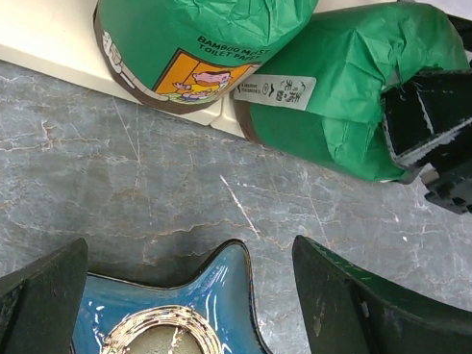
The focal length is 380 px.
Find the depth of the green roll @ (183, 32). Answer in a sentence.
I'd estimate 194 millimeters.
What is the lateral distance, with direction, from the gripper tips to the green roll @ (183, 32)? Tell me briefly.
Something like 4 millimeters left.
